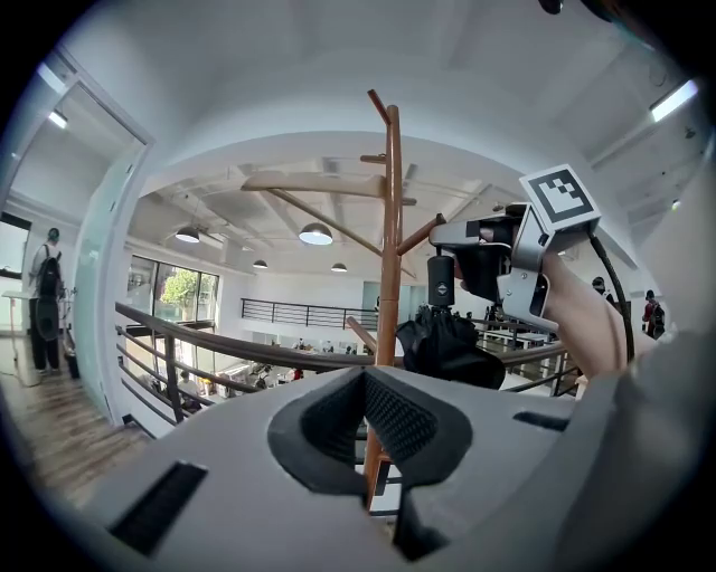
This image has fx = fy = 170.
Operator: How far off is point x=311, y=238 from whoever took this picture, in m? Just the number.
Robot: 2.482
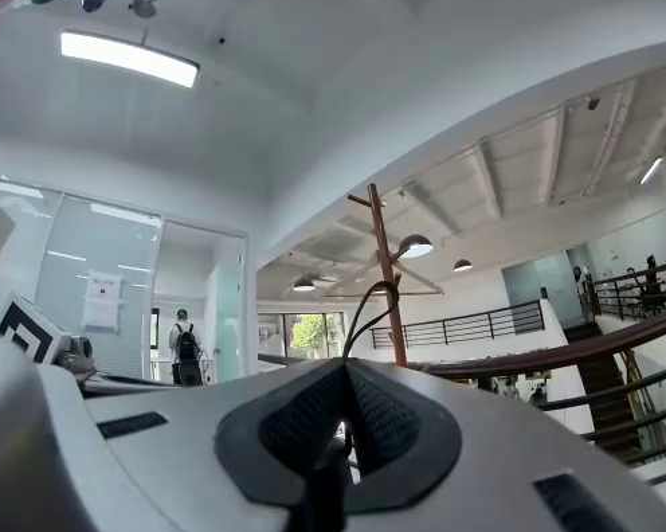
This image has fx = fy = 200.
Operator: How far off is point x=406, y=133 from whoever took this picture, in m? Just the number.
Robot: 1.100
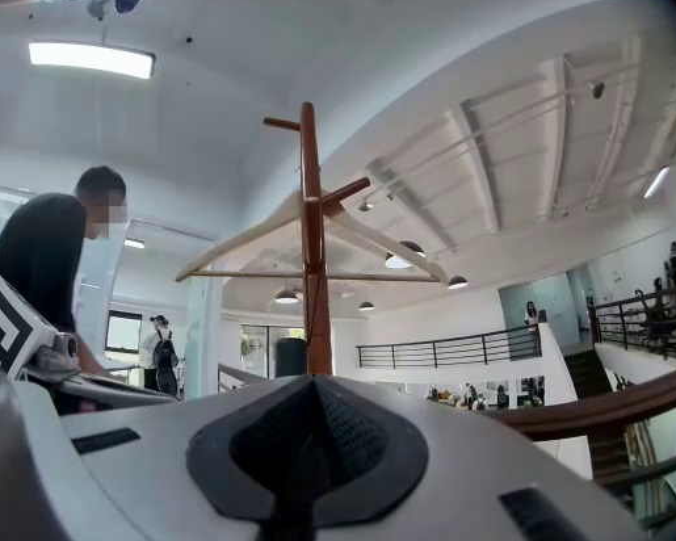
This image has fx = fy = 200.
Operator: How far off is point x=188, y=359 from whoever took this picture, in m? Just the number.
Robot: 1.949
